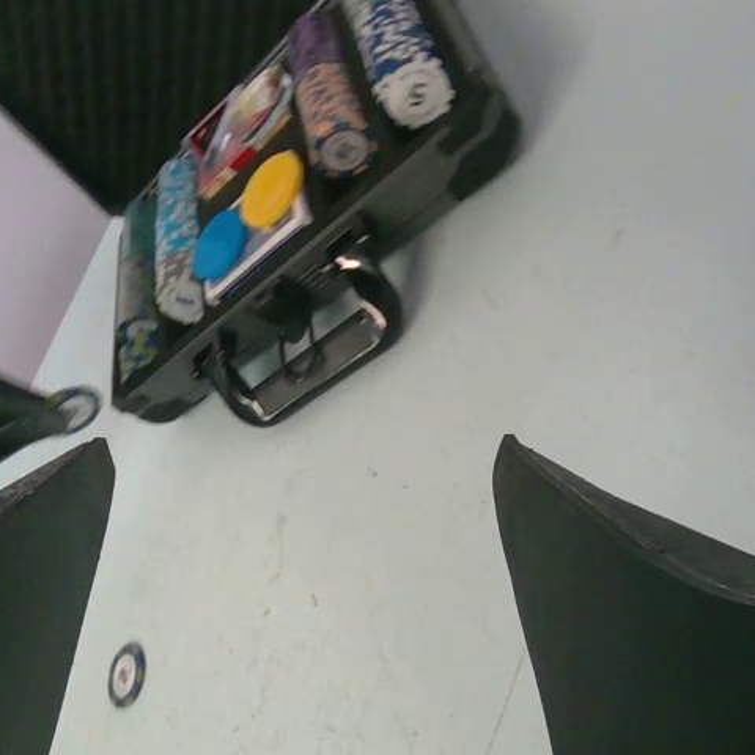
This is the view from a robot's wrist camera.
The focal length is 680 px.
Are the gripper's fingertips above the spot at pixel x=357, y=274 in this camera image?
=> no
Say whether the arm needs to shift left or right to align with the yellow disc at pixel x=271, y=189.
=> left
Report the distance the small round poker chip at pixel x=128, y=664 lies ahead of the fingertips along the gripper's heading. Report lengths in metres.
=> approx. 0.06 metres
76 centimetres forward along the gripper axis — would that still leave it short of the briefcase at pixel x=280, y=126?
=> no
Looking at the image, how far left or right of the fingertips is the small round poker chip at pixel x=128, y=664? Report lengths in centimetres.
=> left by 12 centimetres
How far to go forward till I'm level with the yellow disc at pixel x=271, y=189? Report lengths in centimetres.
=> approx. 28 centimetres
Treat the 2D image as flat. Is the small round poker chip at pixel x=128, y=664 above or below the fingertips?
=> below
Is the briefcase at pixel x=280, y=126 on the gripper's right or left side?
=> left
